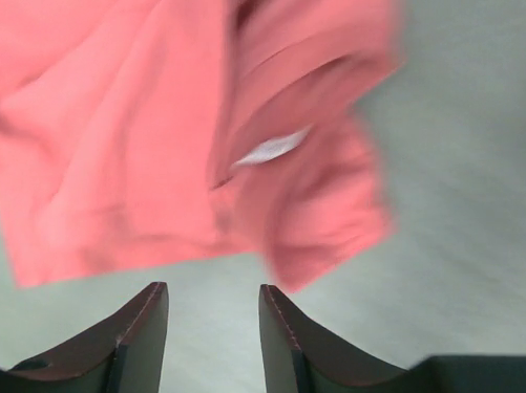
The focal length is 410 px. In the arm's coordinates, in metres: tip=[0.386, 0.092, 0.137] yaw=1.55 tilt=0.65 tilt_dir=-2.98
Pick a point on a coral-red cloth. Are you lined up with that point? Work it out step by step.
Coral-red cloth: at (110, 109)
Where the gripper would land if lowered straight down: (236, 235)
Gap right in the image ≈ -0.065 m
Gap up in the image ≈ 0.071 m
Image right, in the arm's axes = (cos(yaw), sin(yaw)) = (cos(1.55), sin(1.55)) = (0.021, 1.000)
Image up, in the arm's axes = (-sin(yaw), cos(yaw)) = (-1.000, 0.021)
Move = gap right · image right + gap up · image up = -0.065 · (0.021, 1.000) + 0.071 · (-1.000, 0.021) = (-0.072, -0.064) m
New position = tip + move = (0.386, 0.092) + (-0.072, -0.064) = (0.314, 0.028) m
Distance to move = √((-0.072)² + (-0.064)²) = 0.096 m
Lined up (within 0.02 m)? 0.096 ≥ 0.02, so no
